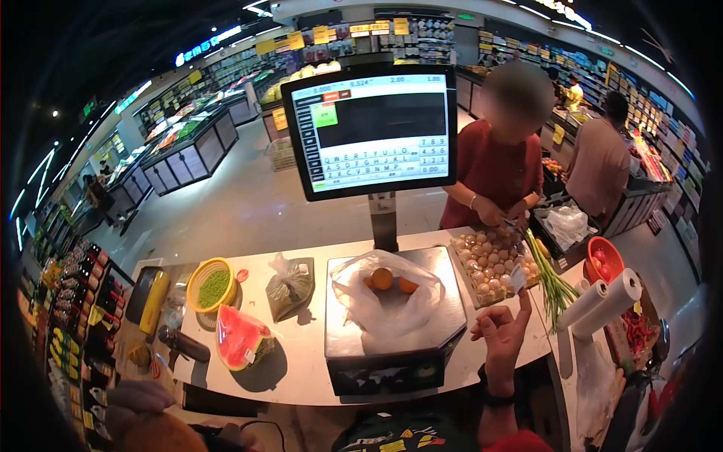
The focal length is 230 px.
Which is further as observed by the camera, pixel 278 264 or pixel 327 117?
pixel 278 264

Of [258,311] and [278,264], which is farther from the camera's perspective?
[258,311]

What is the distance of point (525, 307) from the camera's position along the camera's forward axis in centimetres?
26.2

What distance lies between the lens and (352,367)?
0.489 m

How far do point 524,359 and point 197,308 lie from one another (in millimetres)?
1189

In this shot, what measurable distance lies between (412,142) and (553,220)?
85.6 cm

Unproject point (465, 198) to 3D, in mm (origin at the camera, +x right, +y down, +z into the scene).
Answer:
(373, -120, 800)

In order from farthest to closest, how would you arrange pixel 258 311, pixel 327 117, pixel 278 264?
pixel 258 311
pixel 278 264
pixel 327 117

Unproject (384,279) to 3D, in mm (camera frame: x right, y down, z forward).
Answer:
(47, 121, 570)

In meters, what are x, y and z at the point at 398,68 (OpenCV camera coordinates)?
(0.062, -0.301, 0.350)

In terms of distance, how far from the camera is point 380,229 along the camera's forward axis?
25.94 inches

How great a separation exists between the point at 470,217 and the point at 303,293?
2.381ft

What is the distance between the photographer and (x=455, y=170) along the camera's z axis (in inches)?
19.19

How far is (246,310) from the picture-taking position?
2.447 feet

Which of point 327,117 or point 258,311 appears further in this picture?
point 258,311

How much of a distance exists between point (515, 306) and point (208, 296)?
45.27 inches

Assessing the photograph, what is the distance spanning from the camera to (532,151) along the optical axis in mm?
690

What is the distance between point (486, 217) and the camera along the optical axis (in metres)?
0.728

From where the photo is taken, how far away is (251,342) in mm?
546

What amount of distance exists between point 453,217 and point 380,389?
77.7cm

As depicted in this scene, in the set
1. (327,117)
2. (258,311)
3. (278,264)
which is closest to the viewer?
(327,117)

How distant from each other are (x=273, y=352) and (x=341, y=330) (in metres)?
0.287

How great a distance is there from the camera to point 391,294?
566mm
